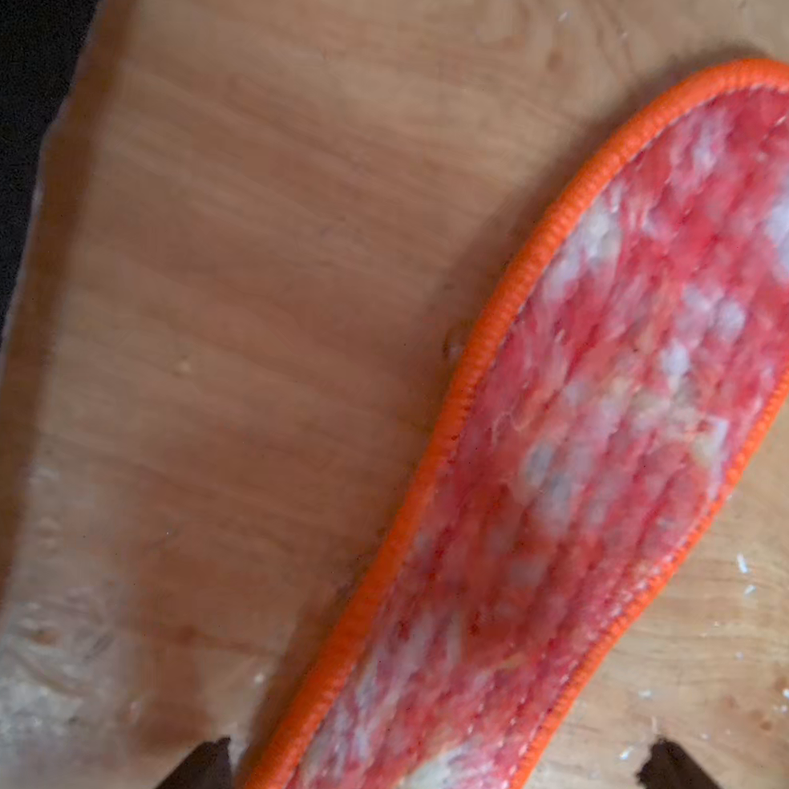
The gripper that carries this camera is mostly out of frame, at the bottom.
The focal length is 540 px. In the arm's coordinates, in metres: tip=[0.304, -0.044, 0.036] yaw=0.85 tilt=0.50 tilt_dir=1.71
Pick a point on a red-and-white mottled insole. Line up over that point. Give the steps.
Red-and-white mottled insole: pixel (639, 374)
Spot straight below the gripper: (399, 710)
Offset right in the picture ≈ 0.055 m
Offset up in the picture ≈ 0.066 m
Picture right, in the arm's axes = (cos(yaw), sin(yaw)) = (cos(0.85), sin(0.85)) = (0.660, 0.751)
Picture up, in the arm's axes = (-sin(yaw), cos(yaw)) = (-0.751, 0.660)
Move = offset right * picture right + offset up * picture up = 0.055 * (0.660, 0.751) + 0.066 * (-0.751, 0.660) = (-0.013, 0.085) m
Target = tip + move = (0.304, -0.044) + (-0.013, 0.085) = (0.291, 0.041) m
Length of the move = sqrt((-0.013)^2 + 0.085^2) = 0.086 m
Lined up already (within 0.02 m)? 0.086 >= 0.02, so no
